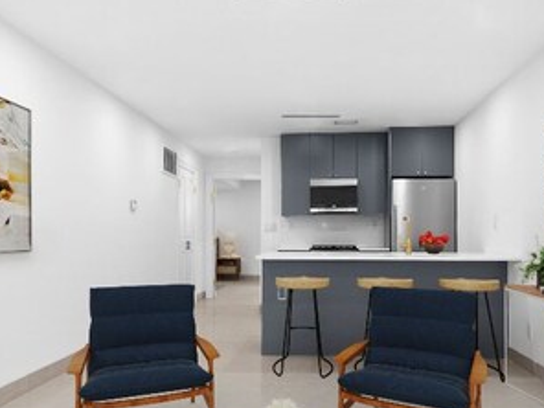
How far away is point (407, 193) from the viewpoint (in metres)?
6.83

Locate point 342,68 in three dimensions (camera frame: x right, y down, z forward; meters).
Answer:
(0.68, -1.25, 4.76)

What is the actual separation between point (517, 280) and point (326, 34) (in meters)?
2.80

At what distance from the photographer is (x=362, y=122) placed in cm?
685

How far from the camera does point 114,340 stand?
123 inches

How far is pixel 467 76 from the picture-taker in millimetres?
4911

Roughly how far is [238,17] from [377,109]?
9.58 ft

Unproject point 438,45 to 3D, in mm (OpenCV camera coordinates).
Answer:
(1383, -1296, 4137)

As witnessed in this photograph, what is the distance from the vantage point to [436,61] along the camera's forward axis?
452cm

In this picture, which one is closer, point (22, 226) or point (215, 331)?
point (22, 226)

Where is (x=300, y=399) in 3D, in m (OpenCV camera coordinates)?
(0.23, 1.49, 3.72)

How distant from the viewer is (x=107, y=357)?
9.95 ft

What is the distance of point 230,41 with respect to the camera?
417 centimetres

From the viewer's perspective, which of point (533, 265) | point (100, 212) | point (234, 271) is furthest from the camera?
point (234, 271)

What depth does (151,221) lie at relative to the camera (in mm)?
6792

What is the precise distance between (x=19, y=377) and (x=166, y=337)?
148 cm

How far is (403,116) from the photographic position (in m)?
6.50

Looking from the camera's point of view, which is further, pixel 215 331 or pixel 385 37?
pixel 215 331

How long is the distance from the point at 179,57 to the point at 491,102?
11.0ft

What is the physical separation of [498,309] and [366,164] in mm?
3221

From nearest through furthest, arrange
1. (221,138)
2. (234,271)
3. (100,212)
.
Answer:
(100,212) → (221,138) → (234,271)

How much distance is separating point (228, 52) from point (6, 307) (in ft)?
8.74

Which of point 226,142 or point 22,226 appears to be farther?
point 226,142
